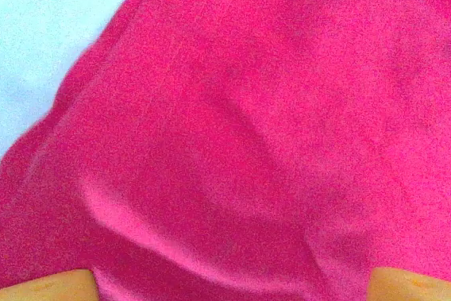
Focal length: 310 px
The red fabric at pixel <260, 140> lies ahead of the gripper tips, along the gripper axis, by 3cm.
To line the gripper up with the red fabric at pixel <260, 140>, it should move 1cm right and 4cm up.
